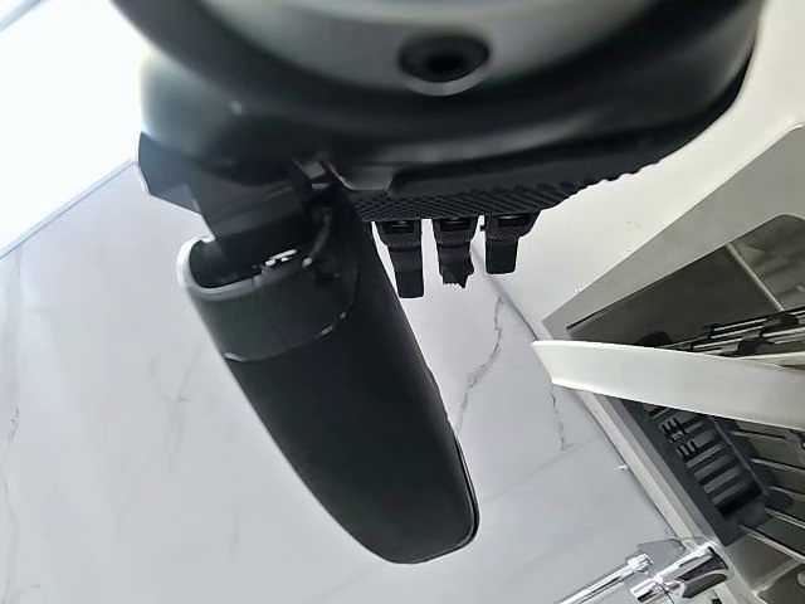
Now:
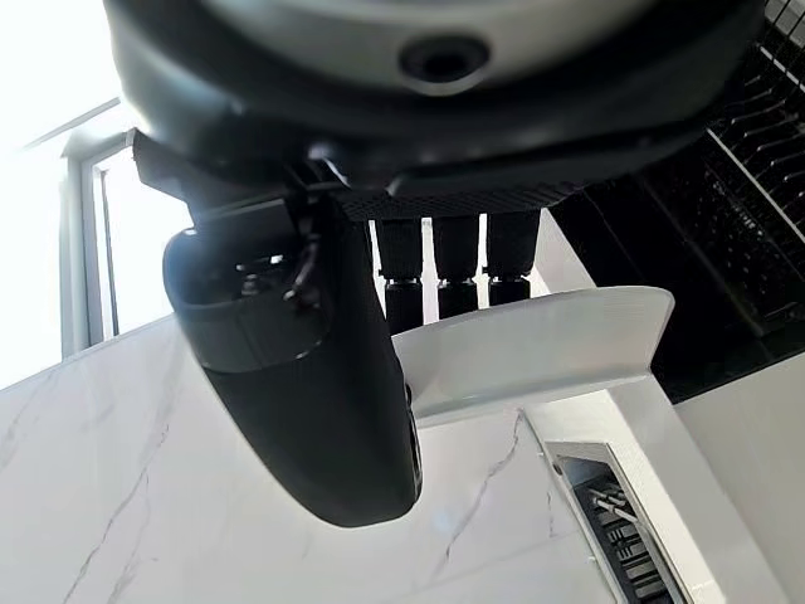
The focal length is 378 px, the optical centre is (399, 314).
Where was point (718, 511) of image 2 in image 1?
out of view
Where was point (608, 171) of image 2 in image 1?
on the gripper
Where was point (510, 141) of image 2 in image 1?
on the gripper
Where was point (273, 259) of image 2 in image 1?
moved
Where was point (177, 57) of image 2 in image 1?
on the gripper
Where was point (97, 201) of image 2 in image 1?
out of view
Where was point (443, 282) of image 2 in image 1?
moved
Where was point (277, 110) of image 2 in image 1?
on the gripper
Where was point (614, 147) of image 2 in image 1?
on the gripper
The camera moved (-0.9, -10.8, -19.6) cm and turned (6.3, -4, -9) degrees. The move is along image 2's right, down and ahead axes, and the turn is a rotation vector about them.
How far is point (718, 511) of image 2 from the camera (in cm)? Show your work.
In image 1: out of view, so can't triangulate
Depth by eye ≈ 22.5 cm
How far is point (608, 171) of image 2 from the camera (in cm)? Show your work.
In image 1: it moves with the camera, so can't triangulate
Depth by eye ≈ 5.5 cm
